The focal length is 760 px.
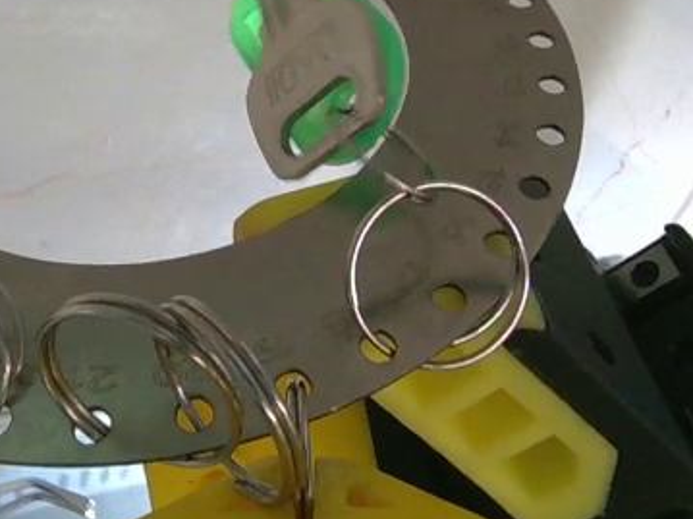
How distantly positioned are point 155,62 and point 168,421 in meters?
0.18

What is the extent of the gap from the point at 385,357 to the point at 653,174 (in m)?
0.41

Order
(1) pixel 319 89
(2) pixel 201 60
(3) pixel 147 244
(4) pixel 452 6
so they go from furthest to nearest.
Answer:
(3) pixel 147 244 > (2) pixel 201 60 > (4) pixel 452 6 > (1) pixel 319 89

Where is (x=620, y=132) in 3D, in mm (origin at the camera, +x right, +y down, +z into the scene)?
(145, -68, 411)

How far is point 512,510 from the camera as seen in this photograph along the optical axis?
0.12 meters

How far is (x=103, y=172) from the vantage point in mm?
271

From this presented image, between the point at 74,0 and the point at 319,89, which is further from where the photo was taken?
the point at 74,0

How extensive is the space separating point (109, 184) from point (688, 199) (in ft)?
1.25

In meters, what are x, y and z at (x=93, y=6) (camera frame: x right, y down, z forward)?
(-0.079, -0.078, 0.226)

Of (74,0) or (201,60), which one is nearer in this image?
(74,0)

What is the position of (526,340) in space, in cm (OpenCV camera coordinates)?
(2.4, 1.1, 10.5)

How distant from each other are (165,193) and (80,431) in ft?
0.69

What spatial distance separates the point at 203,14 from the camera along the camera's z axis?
24.7 cm

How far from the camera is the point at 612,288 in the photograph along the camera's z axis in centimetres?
16.3

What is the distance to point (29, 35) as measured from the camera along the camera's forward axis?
223mm

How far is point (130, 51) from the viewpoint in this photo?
0.24 metres

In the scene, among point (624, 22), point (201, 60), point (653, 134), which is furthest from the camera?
point (653, 134)

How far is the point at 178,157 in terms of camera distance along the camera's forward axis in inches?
11.13

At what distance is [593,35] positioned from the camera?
1.141 feet

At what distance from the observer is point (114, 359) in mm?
95

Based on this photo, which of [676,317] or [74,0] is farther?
[74,0]

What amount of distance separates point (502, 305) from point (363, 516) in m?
0.03

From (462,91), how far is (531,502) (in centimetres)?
6.4
